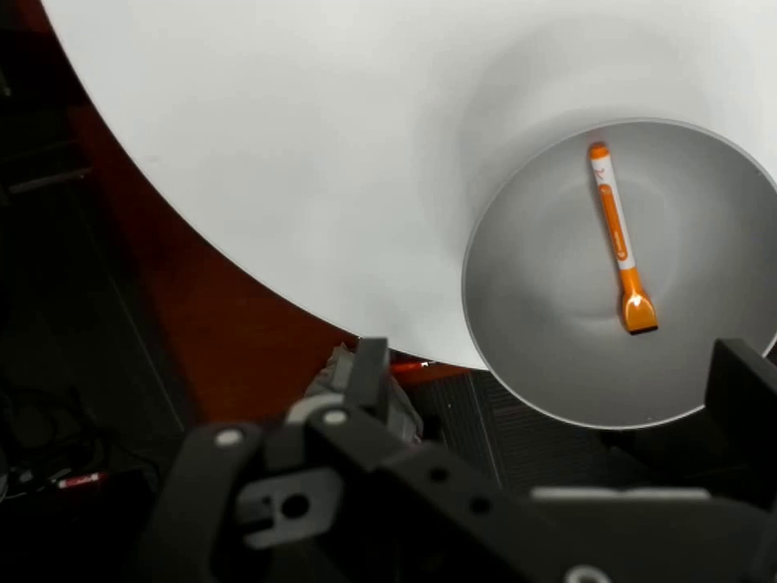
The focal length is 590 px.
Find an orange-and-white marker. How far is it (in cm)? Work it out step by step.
Location: (615, 227)
Edges: (592, 144), (642, 332)
Apparent size = sqrt((642 - 592)**2 + (332 - 144)**2) = 195 px
Physical size ~ 11.3 cm
Depth = focal length * physical size / apparent size = 590 * 11.3 / 195 = 34.2 cm
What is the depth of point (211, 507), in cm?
9.0
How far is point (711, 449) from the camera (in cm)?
139.7
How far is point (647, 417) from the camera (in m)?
0.312
